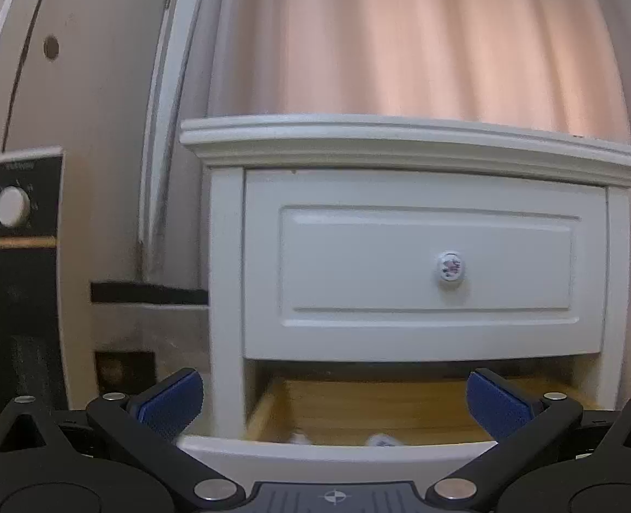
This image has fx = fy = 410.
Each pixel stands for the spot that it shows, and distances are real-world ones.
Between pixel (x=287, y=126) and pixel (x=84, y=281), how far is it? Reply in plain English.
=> 27.7cm or so.
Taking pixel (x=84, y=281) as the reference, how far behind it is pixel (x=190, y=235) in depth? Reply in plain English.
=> Roughly 42.6cm.
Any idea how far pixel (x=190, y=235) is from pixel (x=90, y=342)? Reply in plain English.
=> It comes to 43.9cm.
